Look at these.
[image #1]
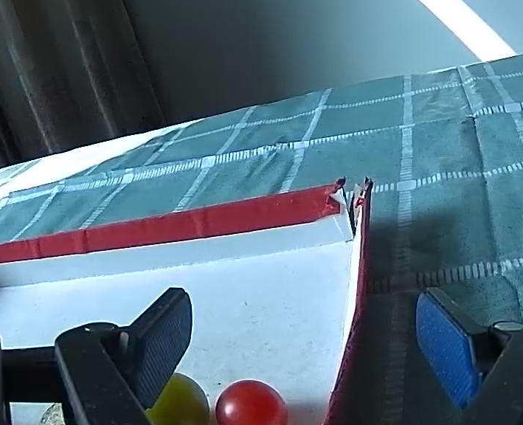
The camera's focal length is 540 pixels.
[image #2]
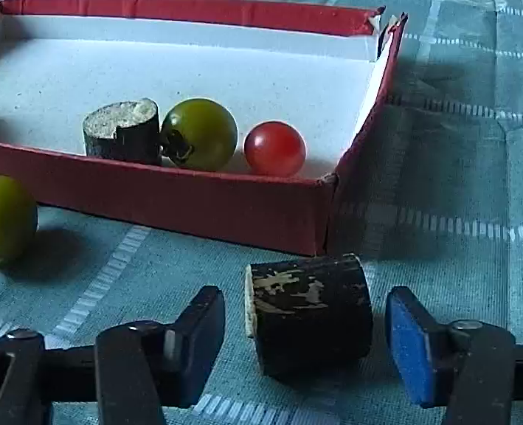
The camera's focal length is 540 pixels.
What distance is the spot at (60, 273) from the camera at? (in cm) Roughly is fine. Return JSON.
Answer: {"estimate_cm": 20}
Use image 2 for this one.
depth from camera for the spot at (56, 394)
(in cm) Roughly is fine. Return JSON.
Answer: {"estimate_cm": 9}
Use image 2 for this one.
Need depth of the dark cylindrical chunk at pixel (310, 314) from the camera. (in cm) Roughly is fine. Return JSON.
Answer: {"estimate_cm": 15}
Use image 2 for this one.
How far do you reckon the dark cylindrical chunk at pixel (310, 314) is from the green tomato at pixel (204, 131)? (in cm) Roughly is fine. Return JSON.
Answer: {"estimate_cm": 11}
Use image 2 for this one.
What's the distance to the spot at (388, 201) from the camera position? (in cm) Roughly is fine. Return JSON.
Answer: {"estimate_cm": 23}
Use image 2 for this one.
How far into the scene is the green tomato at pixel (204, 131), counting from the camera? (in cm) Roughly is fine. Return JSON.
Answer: {"estimate_cm": 23}
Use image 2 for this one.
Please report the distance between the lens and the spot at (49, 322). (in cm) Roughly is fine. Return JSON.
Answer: {"estimate_cm": 18}
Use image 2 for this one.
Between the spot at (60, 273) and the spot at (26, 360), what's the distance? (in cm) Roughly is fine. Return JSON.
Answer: {"estimate_cm": 13}
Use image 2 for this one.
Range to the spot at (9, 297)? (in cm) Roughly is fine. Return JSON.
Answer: {"estimate_cm": 19}
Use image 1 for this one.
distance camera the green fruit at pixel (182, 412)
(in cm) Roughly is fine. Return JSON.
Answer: {"estimate_cm": 19}
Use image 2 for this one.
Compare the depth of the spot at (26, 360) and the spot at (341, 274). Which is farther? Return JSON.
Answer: {"estimate": "spot at (341, 274)"}
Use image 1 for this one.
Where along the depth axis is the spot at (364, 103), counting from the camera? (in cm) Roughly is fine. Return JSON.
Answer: {"estimate_cm": 54}
